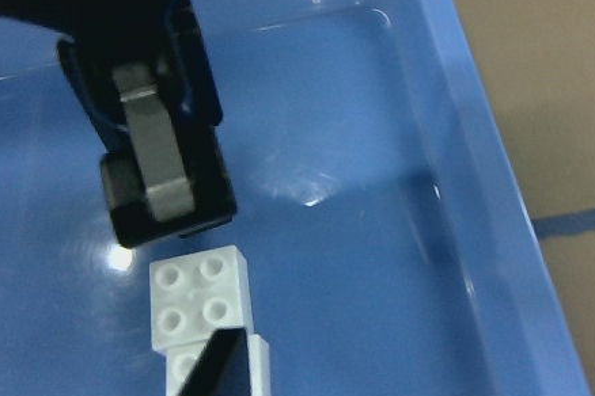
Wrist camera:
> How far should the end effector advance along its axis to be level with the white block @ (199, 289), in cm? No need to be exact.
roughly 8 centimetres
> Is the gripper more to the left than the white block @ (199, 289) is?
no
